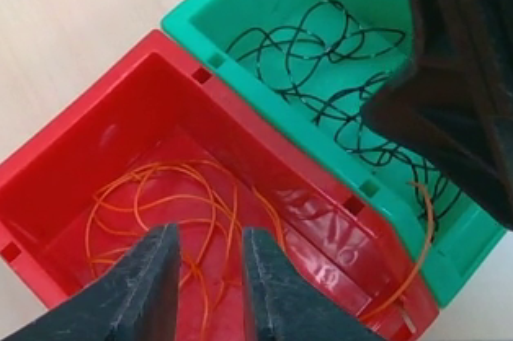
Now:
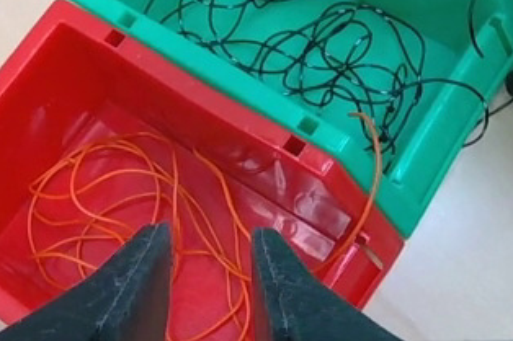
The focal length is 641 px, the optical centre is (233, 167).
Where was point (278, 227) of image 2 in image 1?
[319, 273]
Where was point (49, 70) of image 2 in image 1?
[134, 94]
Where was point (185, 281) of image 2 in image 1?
[224, 309]
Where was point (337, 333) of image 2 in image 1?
on the gripper
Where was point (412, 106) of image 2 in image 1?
hidden
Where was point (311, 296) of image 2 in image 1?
on the gripper
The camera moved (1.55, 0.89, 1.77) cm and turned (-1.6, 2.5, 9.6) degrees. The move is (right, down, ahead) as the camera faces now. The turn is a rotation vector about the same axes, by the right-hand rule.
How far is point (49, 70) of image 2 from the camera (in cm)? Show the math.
Same point in image 1: (134, 94)
Lens distortion: small
With the camera's turn undone = (134, 94) rotated by (1.6, -2.5, -9.6) degrees = (92, 95)
Parallax in x = 92 - 49 = 43 px
Pixels from centre = 92 - 233 = -141 px
Depth = (focal length × move right - pixels from centre × move ahead) / parallax = (641 × 1.55 - (-141) × 1.77) / 43 = (993.55 - (-249.57)) / 43 = 1243.12 / 43 = 28.9 cm
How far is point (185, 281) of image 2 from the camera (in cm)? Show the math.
Same point in image 1: (224, 309)
Lens distortion: small
With the camera's turn undone = (224, 309) rotated by (1.6, -2.5, -9.6) degrees = (218, 292)
Parallax in x = 218 - 185 = 33 px
Pixels from centre = 218 - 233 = -15 px
Depth = (focal length × move right - pixels from centre × move ahead) / parallax = (641 × 1.55 - (-15) × 1.77) / 33 = (993.55 - (-26.55)) / 33 = 1020.1 / 33 = 30.9 cm
